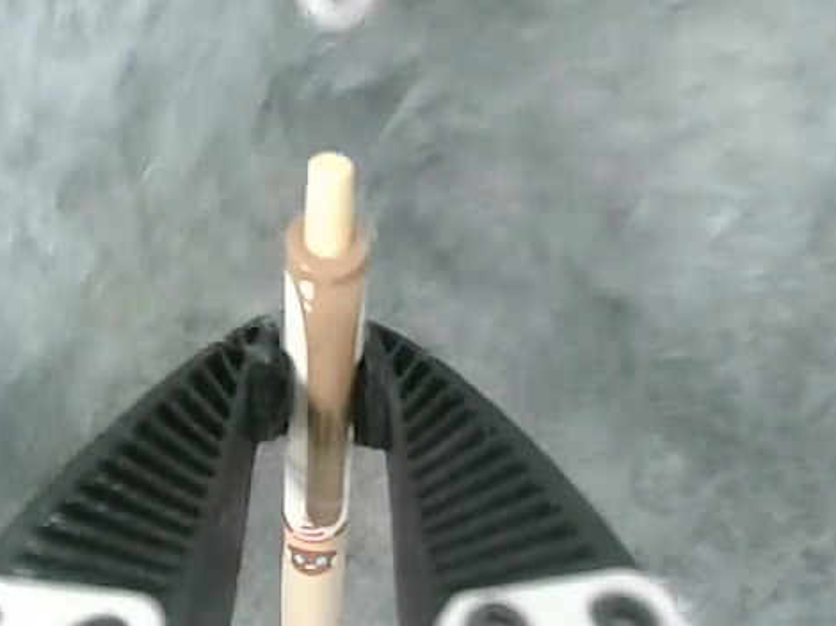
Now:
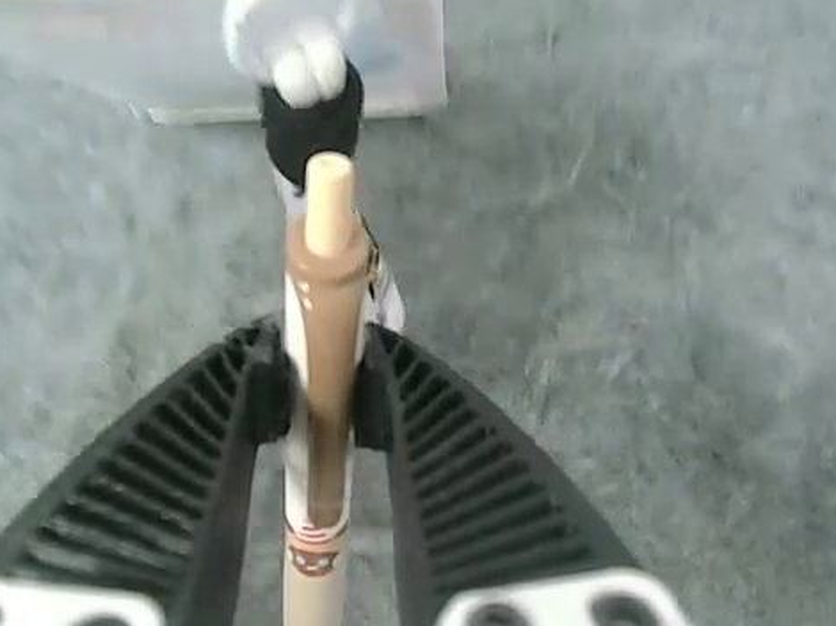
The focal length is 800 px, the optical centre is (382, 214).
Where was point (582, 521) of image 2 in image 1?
on the gripper
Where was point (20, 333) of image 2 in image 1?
[16, 22]
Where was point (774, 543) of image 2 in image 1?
out of view
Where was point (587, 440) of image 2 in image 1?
[668, 276]
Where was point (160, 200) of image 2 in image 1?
out of view
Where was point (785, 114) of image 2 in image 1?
out of view
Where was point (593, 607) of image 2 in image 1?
on the gripper
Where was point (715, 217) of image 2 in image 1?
out of view
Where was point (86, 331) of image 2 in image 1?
[97, 36]
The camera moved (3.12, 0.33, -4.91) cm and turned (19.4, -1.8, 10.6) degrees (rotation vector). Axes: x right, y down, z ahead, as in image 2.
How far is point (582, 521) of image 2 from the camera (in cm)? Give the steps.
Same point in image 1: it moves with the camera, so can't triangulate
Estimated depth: about 9.0 cm
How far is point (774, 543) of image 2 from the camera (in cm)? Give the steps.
Same point in image 1: out of view, so can't triangulate
Estimated depth: about 23.7 cm
